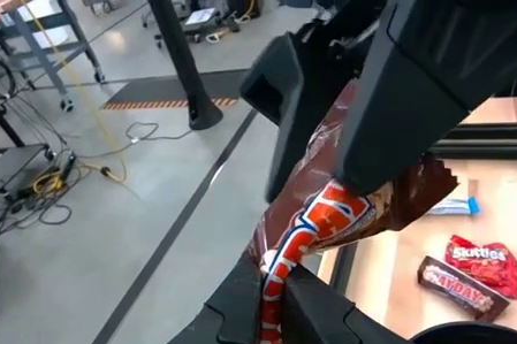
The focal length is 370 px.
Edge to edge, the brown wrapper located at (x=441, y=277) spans 34 millimeters.
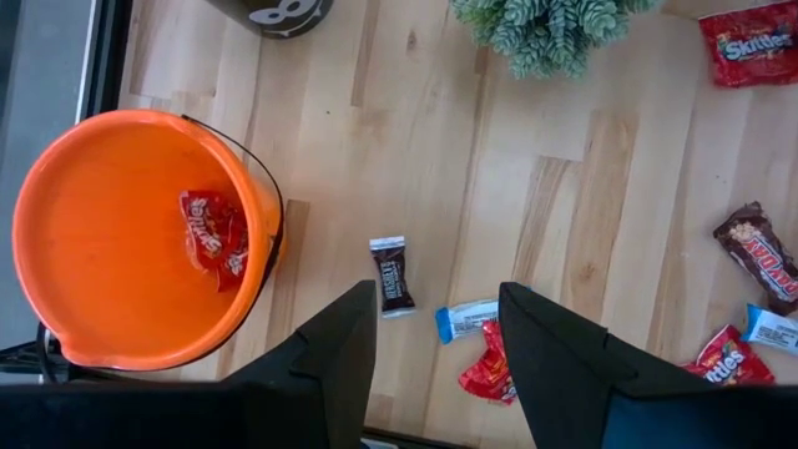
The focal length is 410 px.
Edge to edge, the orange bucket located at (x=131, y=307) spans 167 millimeters.
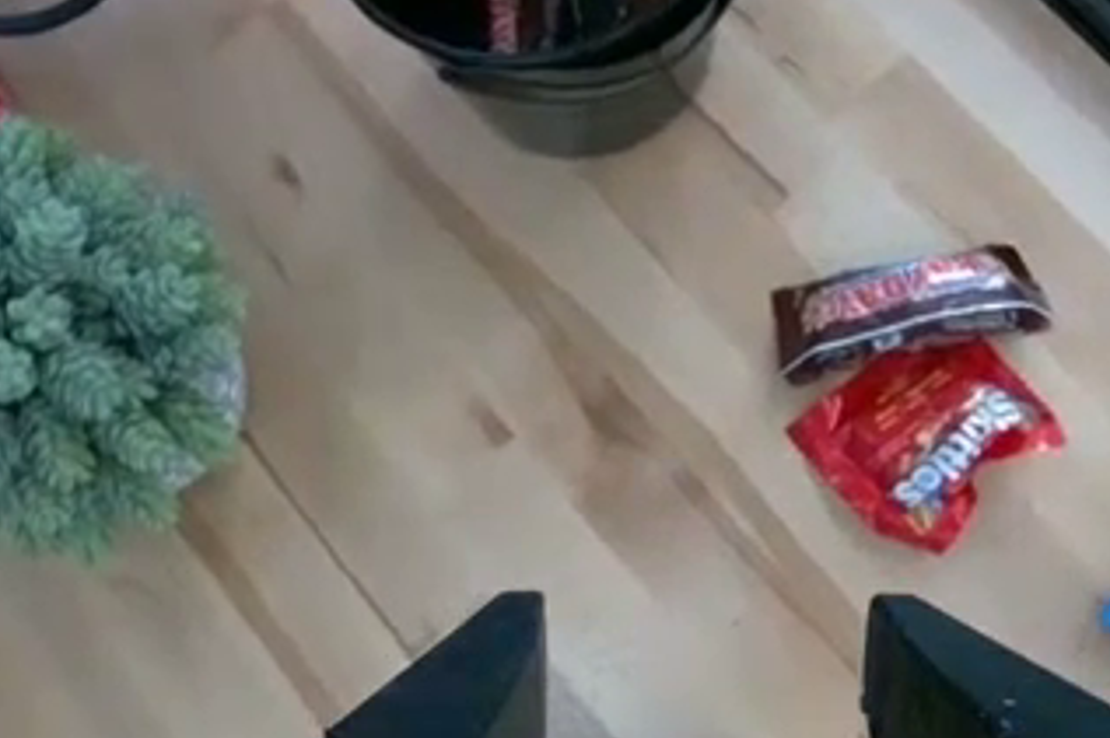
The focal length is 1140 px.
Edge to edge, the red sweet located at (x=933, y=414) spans 77 millimeters.
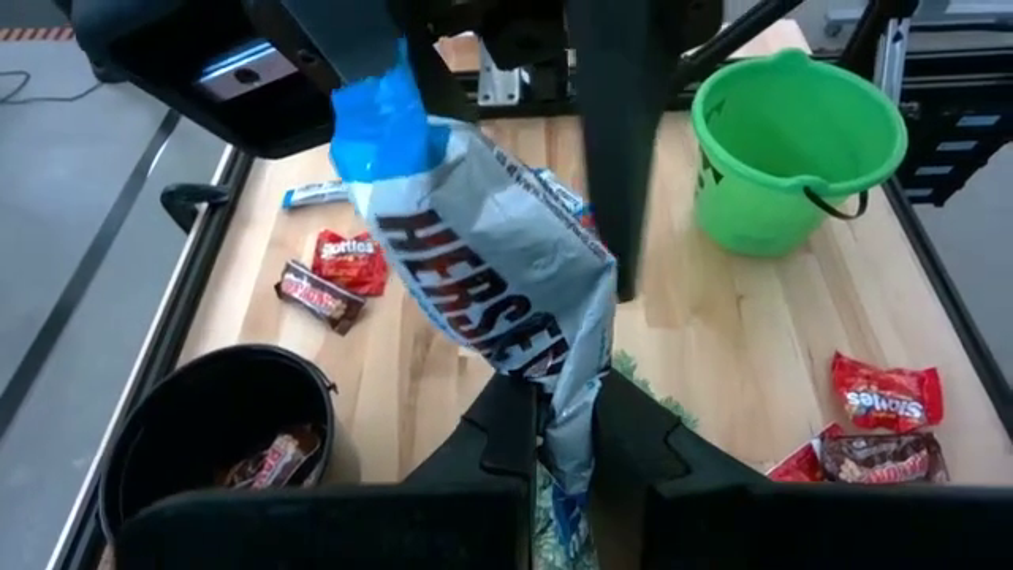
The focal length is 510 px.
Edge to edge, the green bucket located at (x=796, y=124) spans 155 millimeters.
